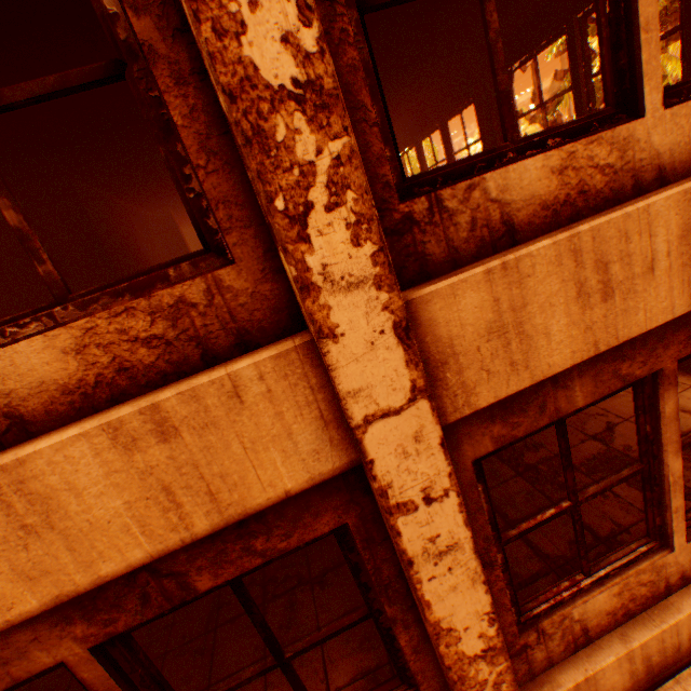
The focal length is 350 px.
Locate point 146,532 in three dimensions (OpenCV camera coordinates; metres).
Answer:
(-0.85, 0.80, 1.48)

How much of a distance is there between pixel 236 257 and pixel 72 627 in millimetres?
1905

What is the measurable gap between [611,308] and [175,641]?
512 cm

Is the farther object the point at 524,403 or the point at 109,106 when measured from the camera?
the point at 109,106

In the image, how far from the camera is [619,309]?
1.80 m

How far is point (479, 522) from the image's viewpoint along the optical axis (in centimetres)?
209

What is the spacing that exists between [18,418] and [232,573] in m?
1.20

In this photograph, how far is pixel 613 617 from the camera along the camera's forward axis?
2631 millimetres

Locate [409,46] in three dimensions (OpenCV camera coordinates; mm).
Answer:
(991, -4607, 5332)

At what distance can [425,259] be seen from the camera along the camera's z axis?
5.36 ft

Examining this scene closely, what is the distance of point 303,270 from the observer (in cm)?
132

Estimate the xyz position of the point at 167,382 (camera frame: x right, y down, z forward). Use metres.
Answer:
(-0.76, 0.16, 1.48)

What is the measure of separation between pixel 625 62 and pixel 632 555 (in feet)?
10.6

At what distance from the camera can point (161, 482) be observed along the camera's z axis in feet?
4.75

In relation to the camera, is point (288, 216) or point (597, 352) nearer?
point (288, 216)

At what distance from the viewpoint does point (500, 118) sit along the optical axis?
167cm

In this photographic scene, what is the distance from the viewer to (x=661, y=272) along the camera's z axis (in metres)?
1.82

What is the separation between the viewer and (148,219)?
915 cm

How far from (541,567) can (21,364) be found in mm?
4137

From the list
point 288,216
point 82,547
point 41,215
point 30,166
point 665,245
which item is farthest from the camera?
point 41,215

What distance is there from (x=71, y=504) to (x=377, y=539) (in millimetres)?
1460

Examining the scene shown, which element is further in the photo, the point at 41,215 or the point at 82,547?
the point at 41,215

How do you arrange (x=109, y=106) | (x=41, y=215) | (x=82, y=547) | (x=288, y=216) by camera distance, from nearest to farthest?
(x=288, y=216) → (x=82, y=547) → (x=109, y=106) → (x=41, y=215)
